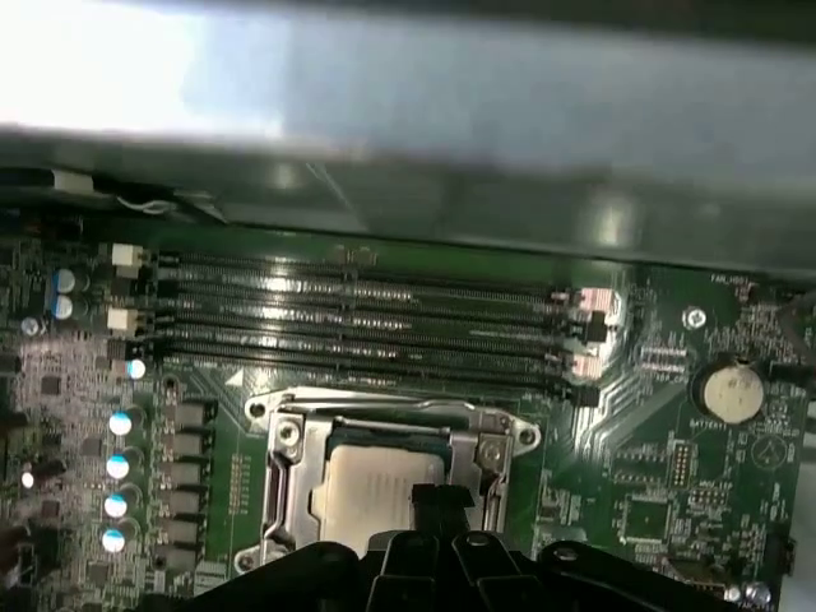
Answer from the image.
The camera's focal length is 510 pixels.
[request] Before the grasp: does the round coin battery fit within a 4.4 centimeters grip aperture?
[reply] yes
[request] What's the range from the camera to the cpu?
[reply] 17.3 centimeters
